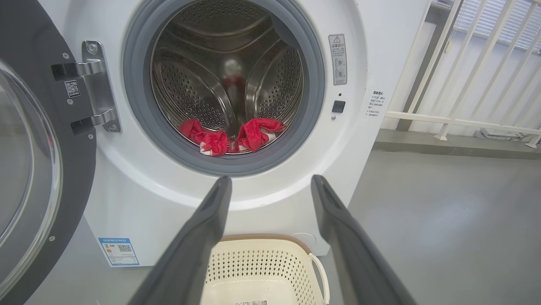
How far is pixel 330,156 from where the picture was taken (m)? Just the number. 0.453
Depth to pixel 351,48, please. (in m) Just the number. 0.352
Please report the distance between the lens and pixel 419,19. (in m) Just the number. 0.326
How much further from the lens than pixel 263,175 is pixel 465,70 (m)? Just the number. 0.918
